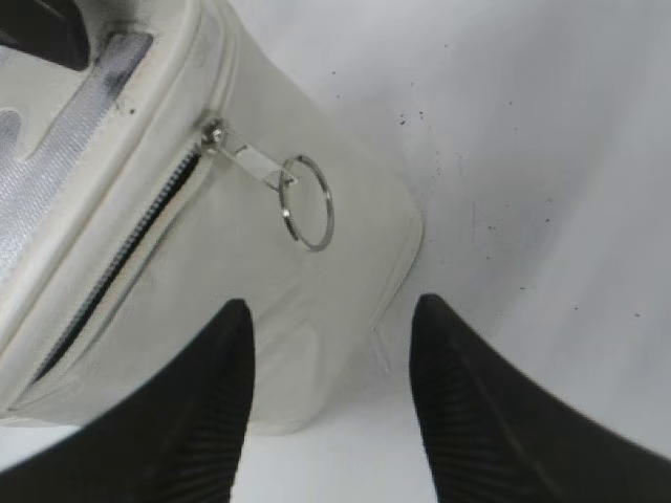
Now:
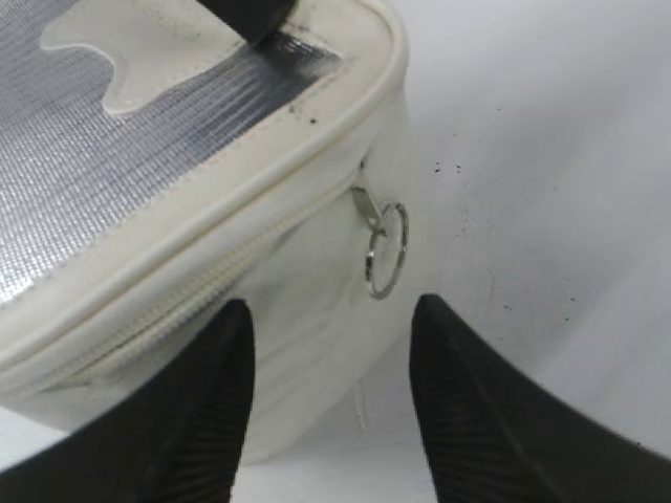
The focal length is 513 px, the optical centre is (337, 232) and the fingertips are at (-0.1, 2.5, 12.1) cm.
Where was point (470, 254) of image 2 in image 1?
[447, 190]
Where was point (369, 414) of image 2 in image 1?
[387, 359]
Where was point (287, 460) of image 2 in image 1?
[327, 419]
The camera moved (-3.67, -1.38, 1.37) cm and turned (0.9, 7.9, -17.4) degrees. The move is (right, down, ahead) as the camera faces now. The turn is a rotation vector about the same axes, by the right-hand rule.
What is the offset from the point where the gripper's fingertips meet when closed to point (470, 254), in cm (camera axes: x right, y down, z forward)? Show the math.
In image 1: (447, 190)
Lens distortion: small
Without the rotation = (447, 190) rotated by (-0.9, -7.9, 17.4) degrees = (382, 222)
Shift in x = 382 - 470 = -88 px
Pixels from centre = 382 - 337 = 45 px
Depth = (focal length * move right - pixels from centre * move ahead) / shift = (513 * (-3.67) - 45 * 1.37) / (-88) = (-1882.71 - 61.65) / (-88) = -1944.36 / (-88) = 22.1 cm
Right of the camera = (x - centre x) * depth / focal length = (470 - 337) * 22.1 / 513 = 5.7 cm
Down from the camera = (y - centre y) * depth / focal length = (254 - 232) * 22.1 / 513 = 0.9 cm
From the fingertips = (right, down, depth) - fingertips = (5.7, 0.9, 22.1) - (-0.1, 2.5, 12.1) = (5.8, -1.6, 10.0) cm
Between the fingers? no
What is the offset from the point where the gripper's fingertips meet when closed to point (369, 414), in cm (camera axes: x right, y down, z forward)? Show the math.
In image 1: (387, 359)
Lens distortion: small
Without the rotation = (387, 359) rotated by (-0.9, -7.9, 17.4) degrees = (276, 366)
Shift in x = 276 - 369 = -93 px
Pixels from centre = 276 - 337 = -61 px
Depth = (focal length * move right - pixels from centre * move ahead) / shift = (513 * (-3.67) - (-61) * 1.37) / (-93) = (-1882.71 - (-83.57)) / (-93) = -1799.14 / (-93) = 19.3 cm
Right of the camera = (x - centre x) * depth / focal length = (369 - 337) * 19.3 / 513 = 1.2 cm
Down from the camera = (y - centre y) * depth / focal length = (414 - 232) * 19.3 / 513 = 6.8 cm
From the fingertips = (right, down, depth) - fingertips = (1.2, 6.8, 19.3) - (-0.1, 2.5, 12.1) = (1.3, 4.3, 7.2) cm
Between the fingers? no
